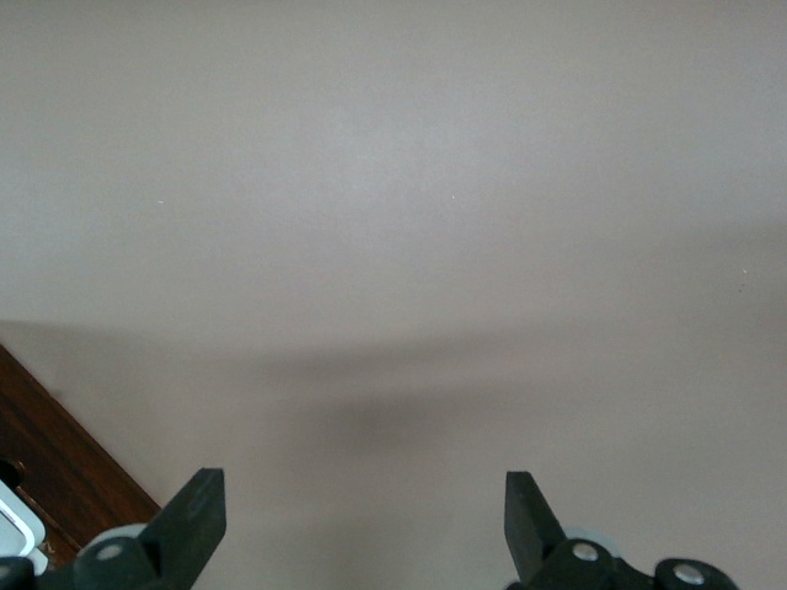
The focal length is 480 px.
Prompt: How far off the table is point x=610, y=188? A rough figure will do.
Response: about 0 centimeters

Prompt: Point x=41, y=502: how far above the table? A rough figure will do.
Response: about 11 centimeters

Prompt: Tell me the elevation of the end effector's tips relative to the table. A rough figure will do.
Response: about 39 centimeters

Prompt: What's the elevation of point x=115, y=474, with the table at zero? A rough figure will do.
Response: about 3 centimeters

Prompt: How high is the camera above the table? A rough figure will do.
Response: about 54 centimeters

